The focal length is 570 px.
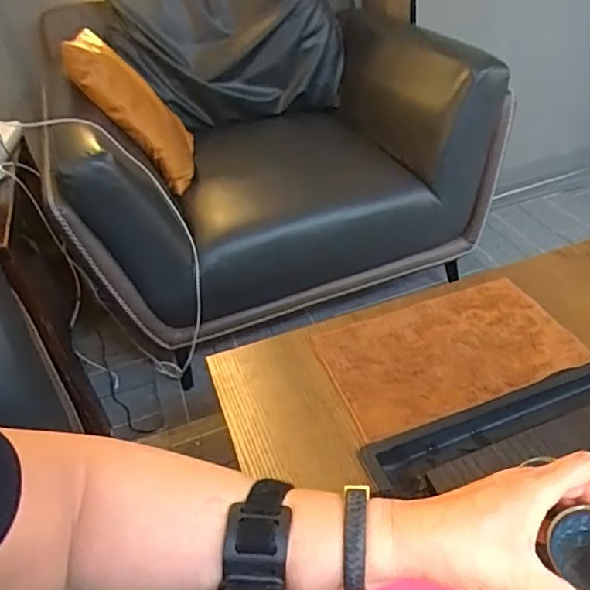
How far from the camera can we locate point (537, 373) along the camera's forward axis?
0.564 metres

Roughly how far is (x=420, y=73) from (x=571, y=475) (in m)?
1.174

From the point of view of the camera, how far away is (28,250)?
5.154 feet

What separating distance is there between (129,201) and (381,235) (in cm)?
55.7

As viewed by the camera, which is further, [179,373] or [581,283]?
[179,373]

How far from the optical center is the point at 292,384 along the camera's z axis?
0.604m

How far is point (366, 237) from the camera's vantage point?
1310 millimetres

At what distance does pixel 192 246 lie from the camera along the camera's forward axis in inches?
45.96

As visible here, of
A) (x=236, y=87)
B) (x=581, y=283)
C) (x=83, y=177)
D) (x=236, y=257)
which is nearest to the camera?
(x=581, y=283)

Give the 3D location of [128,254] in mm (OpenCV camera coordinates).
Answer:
(-327, -79, 1180)

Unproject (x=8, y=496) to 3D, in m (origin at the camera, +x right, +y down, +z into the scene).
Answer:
(-0.131, 0.093, 0.268)

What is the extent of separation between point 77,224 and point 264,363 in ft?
1.910

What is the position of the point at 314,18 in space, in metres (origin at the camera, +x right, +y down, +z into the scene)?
(0.058, -0.747, 1.601)

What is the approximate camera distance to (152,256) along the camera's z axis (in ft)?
3.887

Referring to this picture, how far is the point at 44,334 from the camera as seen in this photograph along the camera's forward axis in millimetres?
1049

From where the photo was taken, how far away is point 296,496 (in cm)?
33.7

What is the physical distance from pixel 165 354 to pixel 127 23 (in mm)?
814

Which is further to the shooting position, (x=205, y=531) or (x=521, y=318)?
(x=521, y=318)

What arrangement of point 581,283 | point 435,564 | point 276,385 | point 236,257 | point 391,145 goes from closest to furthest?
point 435,564 < point 276,385 < point 581,283 < point 236,257 < point 391,145

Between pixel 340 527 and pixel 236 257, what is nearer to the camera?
pixel 340 527

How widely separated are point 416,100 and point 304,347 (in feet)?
2.986

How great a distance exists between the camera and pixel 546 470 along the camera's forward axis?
1.040 feet

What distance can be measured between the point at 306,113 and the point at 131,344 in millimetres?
796
